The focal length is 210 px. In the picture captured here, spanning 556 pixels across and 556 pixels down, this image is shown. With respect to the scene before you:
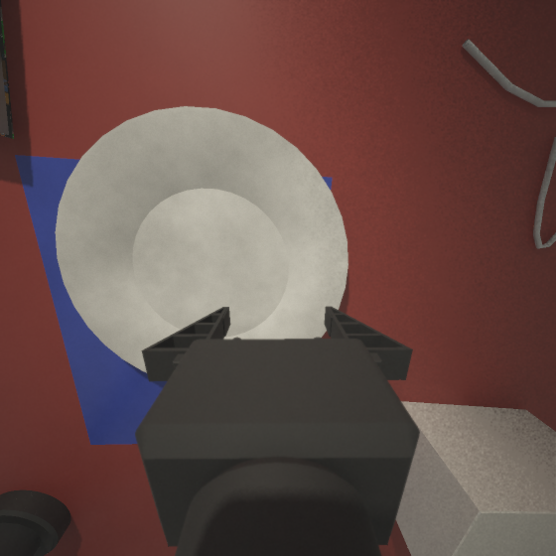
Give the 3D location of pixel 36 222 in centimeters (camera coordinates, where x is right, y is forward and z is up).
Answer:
(-19.0, 16.5, 4.3)

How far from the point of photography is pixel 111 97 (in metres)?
0.146

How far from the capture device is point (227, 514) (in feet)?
0.121

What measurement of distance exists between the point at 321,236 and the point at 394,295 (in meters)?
0.097

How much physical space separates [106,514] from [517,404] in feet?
1.716

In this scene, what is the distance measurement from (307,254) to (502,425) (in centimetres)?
28.5

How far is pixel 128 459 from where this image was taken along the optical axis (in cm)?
24.0

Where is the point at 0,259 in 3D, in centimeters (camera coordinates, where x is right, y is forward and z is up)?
(-22.7, 17.2, 1.5)

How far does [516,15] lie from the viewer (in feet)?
0.479

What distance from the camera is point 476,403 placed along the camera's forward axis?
0.247 metres

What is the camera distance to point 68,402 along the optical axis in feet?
0.703

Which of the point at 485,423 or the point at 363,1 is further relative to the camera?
the point at 485,423

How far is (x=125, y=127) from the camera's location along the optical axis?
13.9cm

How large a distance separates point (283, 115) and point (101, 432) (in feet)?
1.161

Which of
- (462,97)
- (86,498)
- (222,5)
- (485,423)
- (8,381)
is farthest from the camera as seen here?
(86,498)

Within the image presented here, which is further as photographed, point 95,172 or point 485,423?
point 485,423

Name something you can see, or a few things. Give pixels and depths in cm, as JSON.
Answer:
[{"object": "plate", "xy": [199, 231], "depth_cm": 17.0}, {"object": "box", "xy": [480, 483], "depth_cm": 16.7}]

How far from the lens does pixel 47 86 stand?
0.142 metres
